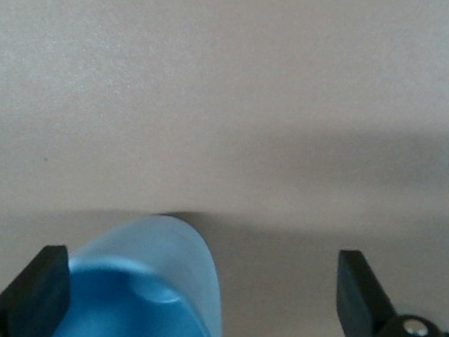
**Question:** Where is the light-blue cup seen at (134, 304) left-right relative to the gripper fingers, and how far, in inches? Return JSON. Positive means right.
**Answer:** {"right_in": -1.7}

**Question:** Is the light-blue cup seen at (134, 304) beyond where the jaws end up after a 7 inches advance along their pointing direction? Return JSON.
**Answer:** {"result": false}

